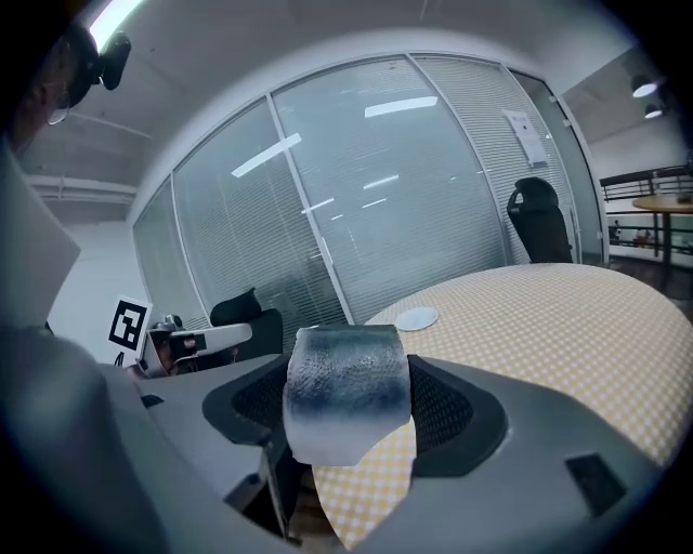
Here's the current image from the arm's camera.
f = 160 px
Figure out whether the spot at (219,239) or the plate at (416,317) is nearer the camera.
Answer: the plate at (416,317)
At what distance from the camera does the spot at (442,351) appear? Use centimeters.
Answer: 34.9 cm
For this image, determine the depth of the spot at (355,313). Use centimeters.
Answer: 93.6 cm
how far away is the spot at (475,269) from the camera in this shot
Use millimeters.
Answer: 829 mm
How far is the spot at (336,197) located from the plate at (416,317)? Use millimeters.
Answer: 714 mm
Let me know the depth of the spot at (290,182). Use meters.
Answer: 0.847 m
